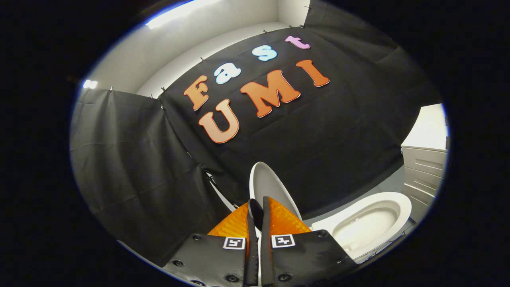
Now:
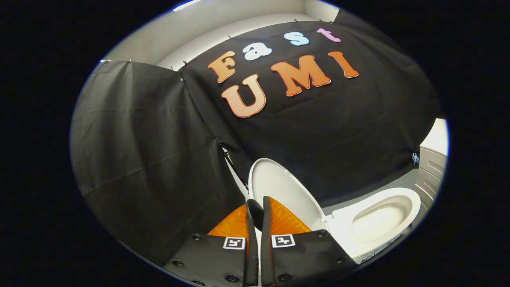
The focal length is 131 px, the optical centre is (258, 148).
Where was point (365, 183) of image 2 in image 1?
[354, 189]
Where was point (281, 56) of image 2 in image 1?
[249, 75]
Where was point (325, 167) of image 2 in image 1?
[307, 181]
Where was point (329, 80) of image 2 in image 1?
[298, 94]
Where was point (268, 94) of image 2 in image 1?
[240, 117]
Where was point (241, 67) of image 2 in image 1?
[213, 92]
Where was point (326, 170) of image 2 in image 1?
[309, 183]
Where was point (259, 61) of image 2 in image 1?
[230, 84]
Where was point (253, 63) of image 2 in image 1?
[224, 86]
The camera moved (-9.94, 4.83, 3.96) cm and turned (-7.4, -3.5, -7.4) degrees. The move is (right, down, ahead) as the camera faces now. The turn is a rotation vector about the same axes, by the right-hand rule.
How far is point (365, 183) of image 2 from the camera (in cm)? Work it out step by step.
In image 1: (354, 189)
Lens distortion: too large to triangulate
Estimated depth ≈ 78.2 cm
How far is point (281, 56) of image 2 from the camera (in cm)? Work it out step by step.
In image 1: (249, 75)
Lens distortion: too large to triangulate
Estimated depth ≈ 73.0 cm
